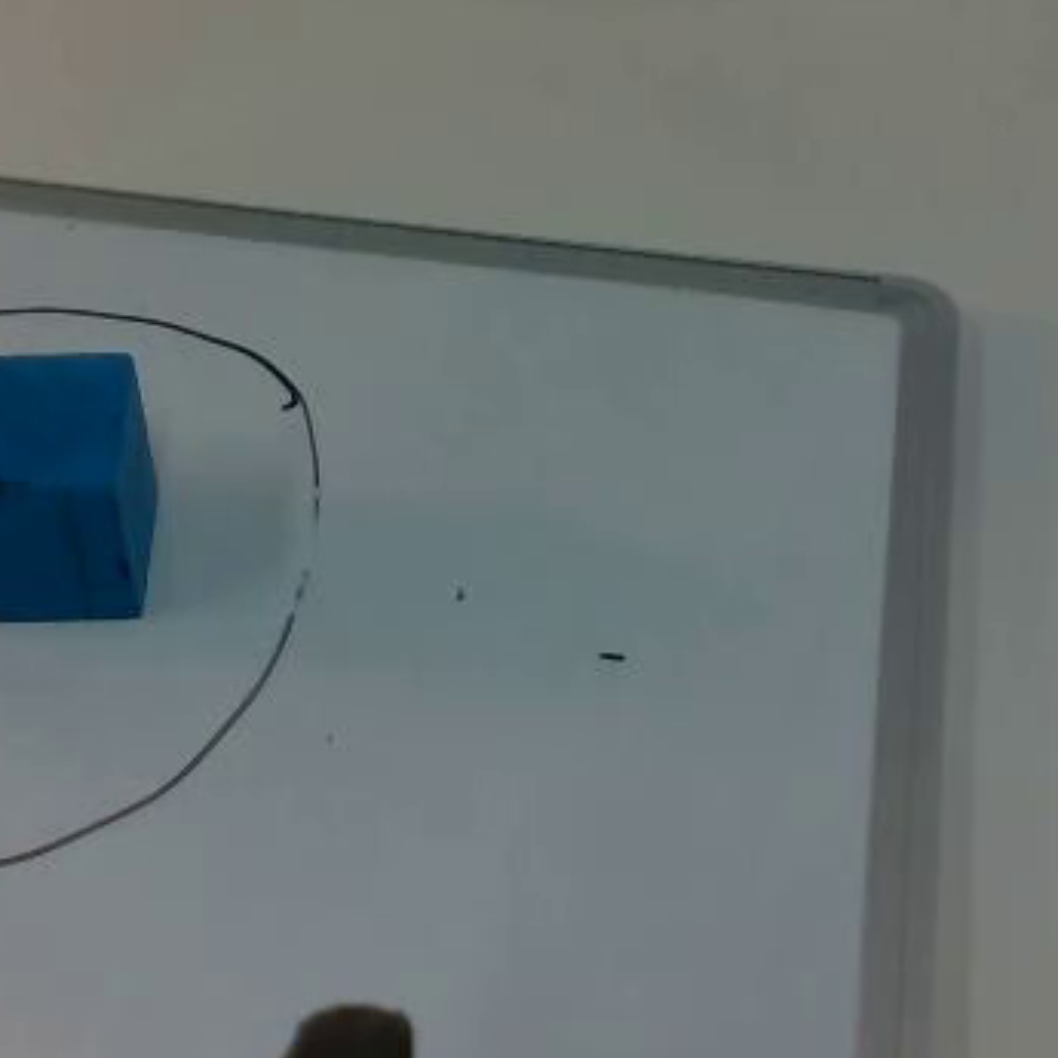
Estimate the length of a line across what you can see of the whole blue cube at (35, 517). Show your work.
True size ≈ 6.7 cm
Edge pixels: (32, 358), (38, 619)
Size in pixels = √((38 − 32)² + (619 − 358)²) = 261 px
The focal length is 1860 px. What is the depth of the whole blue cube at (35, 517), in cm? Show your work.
Depth = focal length × true size / size in pixels = 1860 × 6.7 / 261 = 47.7 cm
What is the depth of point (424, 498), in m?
0.519
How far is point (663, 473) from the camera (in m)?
0.526
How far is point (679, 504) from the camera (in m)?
0.518
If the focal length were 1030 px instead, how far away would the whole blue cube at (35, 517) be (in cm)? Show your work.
Depth = focal length × true size / size in pixels = 1030 × 6.7 / 261 = 26.4 cm
